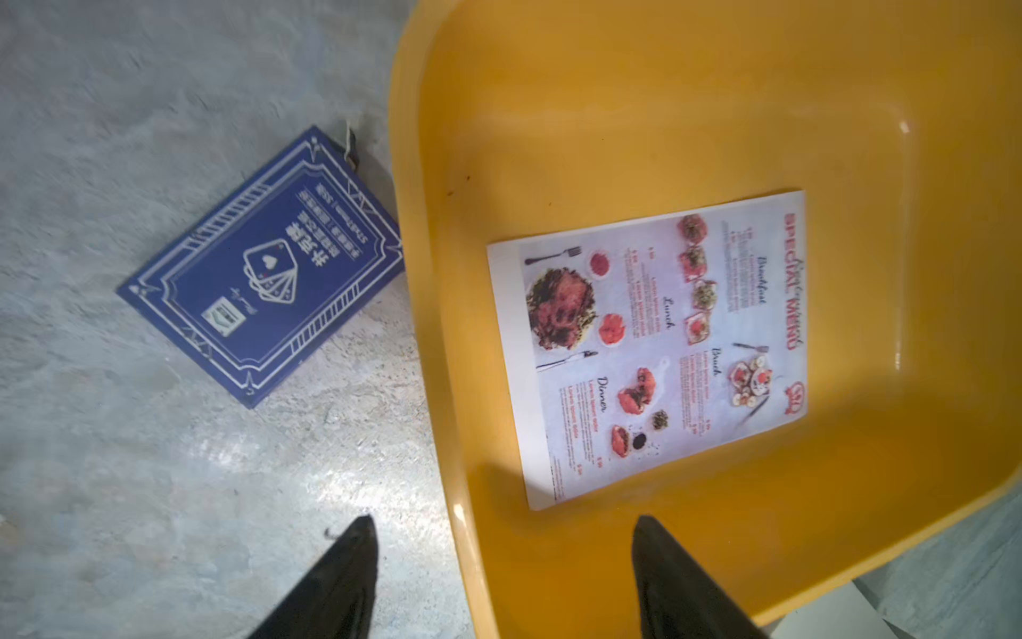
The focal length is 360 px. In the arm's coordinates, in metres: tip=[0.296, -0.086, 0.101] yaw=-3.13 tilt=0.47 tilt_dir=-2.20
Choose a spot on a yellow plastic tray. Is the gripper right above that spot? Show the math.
Yellow plastic tray: pixel (594, 112)
Spot straight below the gripper: (452, 413)
Error right in the image ≈ 0.072 m
Error up in the image ≈ 0.141 m
Image right, in the arm's axes = (cos(yaw), sin(yaw)) = (cos(-3.13), sin(-3.13)) = (-1.000, -0.012)
Image up, in the arm's axes = (-sin(yaw), cos(yaw)) = (0.012, -1.000)
Move = error right × image right + error up × image up = 0.072 × (-1.000, -0.012) + 0.141 × (0.012, -1.000) = (-0.070, -0.142) m
Goal = tip + move = (0.296, -0.086) + (-0.070, -0.142) = (0.226, -0.228) m
Length of the move = √((-0.070)² + (-0.142)²) = 0.158 m
Lined up (within 0.02 m)? 0.158 ≥ 0.02, so no
